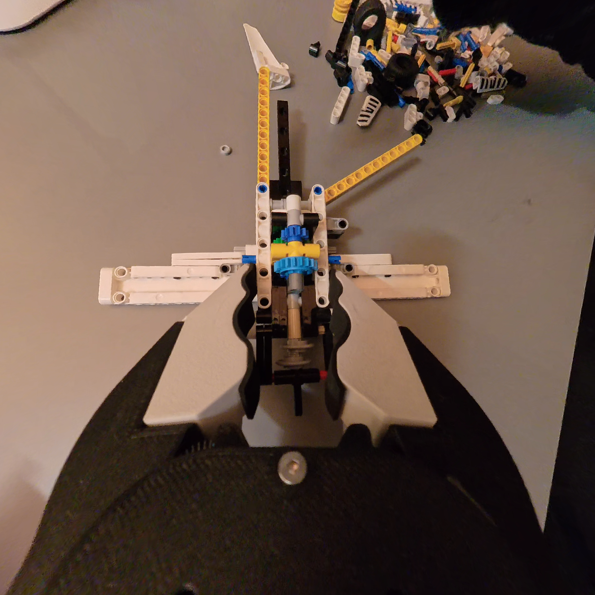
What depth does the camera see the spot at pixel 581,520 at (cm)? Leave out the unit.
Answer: 15.4
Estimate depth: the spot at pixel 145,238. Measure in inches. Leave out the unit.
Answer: 6.9
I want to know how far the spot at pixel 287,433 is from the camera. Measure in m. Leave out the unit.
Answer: 0.151
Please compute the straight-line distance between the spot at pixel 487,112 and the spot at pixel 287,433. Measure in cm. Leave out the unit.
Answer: 34.7
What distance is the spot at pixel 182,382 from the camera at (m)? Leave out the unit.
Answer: 0.072
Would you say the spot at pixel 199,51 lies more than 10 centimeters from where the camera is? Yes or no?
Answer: Yes
